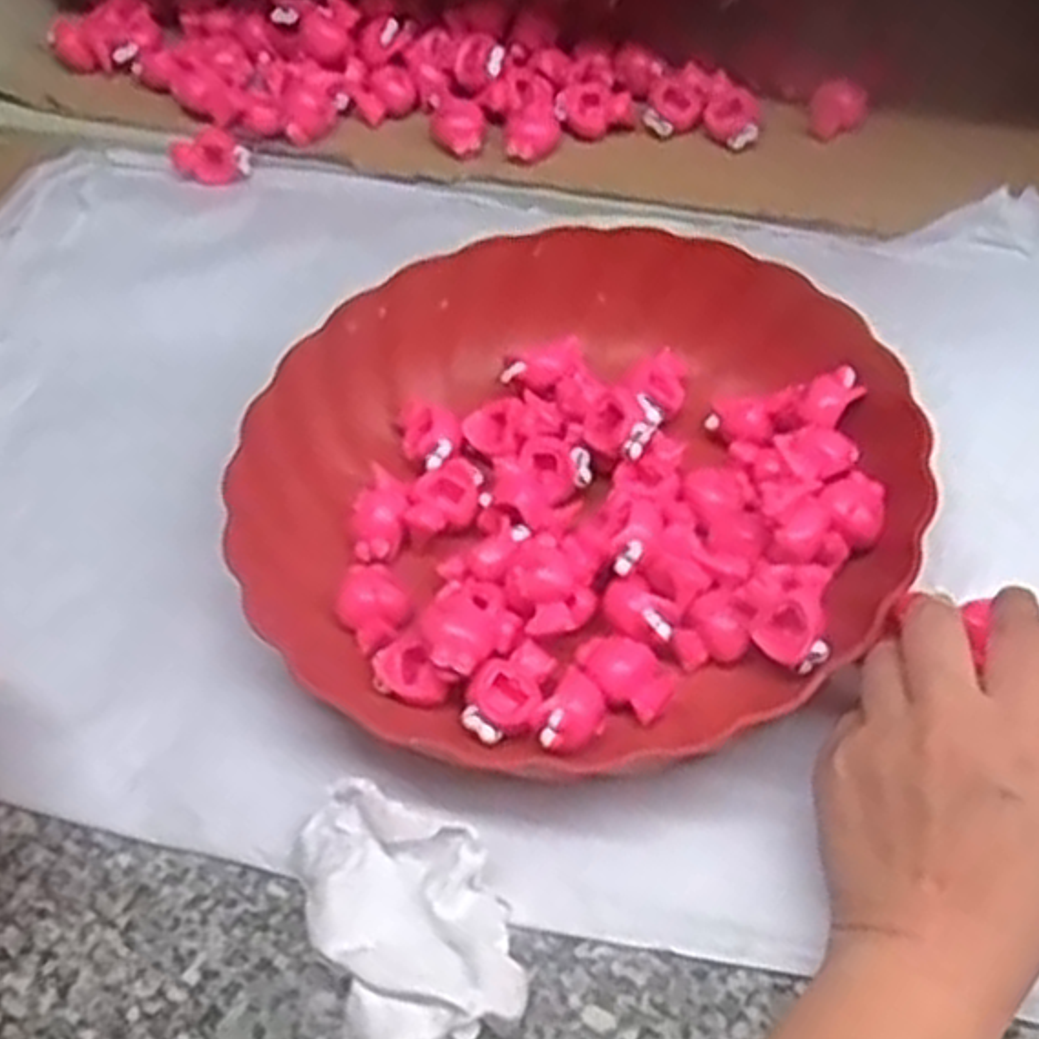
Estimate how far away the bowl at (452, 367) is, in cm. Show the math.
Endpoints: (223, 496), (938, 496)
Real span ≈ 26.8 cm
Span in pixels = 938 - 223 = 715 px
Focal length ≈ 1310 px
Distance = focal length × real span / span in pixels = 1310 × 26.8 / 715 = 49.1 cm
